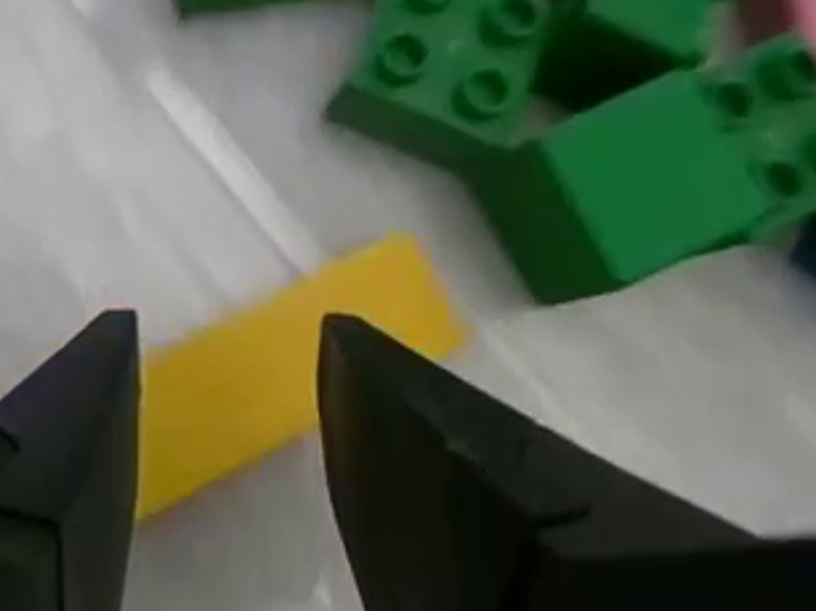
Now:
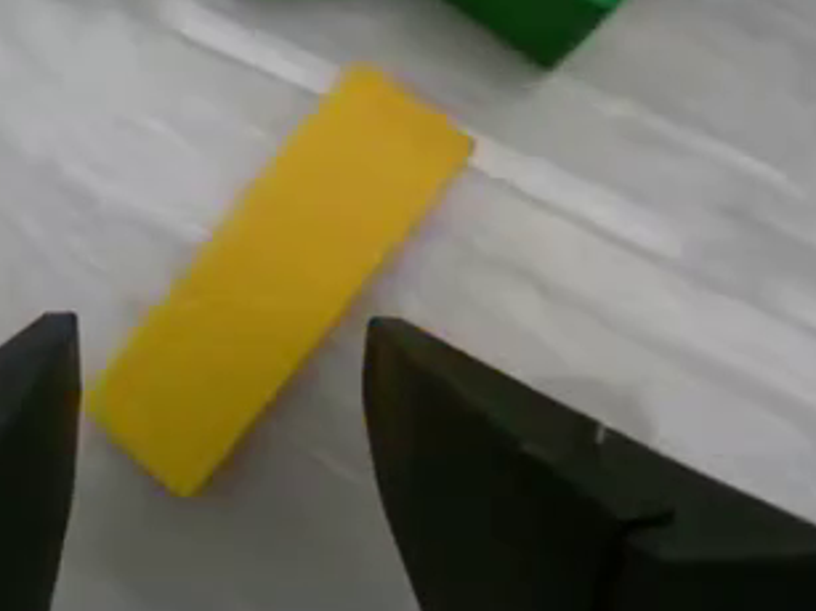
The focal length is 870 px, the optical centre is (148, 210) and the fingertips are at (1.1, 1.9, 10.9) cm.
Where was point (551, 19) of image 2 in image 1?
[564, 269]
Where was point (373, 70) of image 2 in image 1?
[408, 240]
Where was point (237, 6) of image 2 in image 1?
[314, 133]
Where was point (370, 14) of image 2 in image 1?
[421, 193]
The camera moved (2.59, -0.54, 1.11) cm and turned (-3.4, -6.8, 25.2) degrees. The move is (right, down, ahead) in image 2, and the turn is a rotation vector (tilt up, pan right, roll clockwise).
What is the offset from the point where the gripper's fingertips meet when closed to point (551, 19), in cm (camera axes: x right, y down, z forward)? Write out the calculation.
In image 1: (564, 269)
Lens distortion: small
Without the rotation = (564, 269) rotated by (3.4, 6.8, -25.2) degrees = (671, 2)
Parallax in x = 671 - 551 = 120 px
Pixels from centre = 671 - 148 = 523 px
Depth = (focal length * move right - pixels from centre * move ahead) / parallax = (870 * 2.59 - 523 * 1.11) / 120 = (2253.3 - 580.53) / 120 = 1672.77 / 120 = 13.9 cm
Right of the camera = (x - centre x) * depth / focal length = (551 - 148) * 13.9 / 870 = 6.4 cm
Down from the camera = (y - centre y) * depth / focal length = (19 - 210) * 13.9 / 870 = -3.1 cm
From the fingertips = (right, down, depth) - fingertips = (6.4, -3.1, 13.9) - (1.1, 1.9, 10.9) = (5.3, -5.0, 3.0) cm
Between the fingers? no
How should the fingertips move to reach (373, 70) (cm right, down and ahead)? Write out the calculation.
In image 1: (408, 240)
Lens distortion: small
Without the rotation = (408, 240) rotated by (3.4, 6.8, -25.2) degrees = (499, 48)
Parallax in x = 499 - 373 = 126 px
Pixels from centre = 499 - 148 = 351 px
Depth = (focal length * move right - pixels from centre * move ahead) / parallax = (870 * 2.59 - 351 * 1.11) / 126 = (2253.3 - 389.61) / 126 = 1863.69 / 126 = 14.8 cm
Right of the camera = (x - centre x) * depth / focal length = (373 - 148) * 14.8 / 870 = 3.8 cm
Down from the camera = (y - centre y) * depth / focal length = (70 - 210) * 14.8 / 870 = -2.4 cm
From the fingertips = (right, down, depth) - fingertips = (3.8, -2.4, 14.8) - (1.1, 1.9, 10.9) = (2.7, -4.3, 3.9) cm
Between the fingers? no
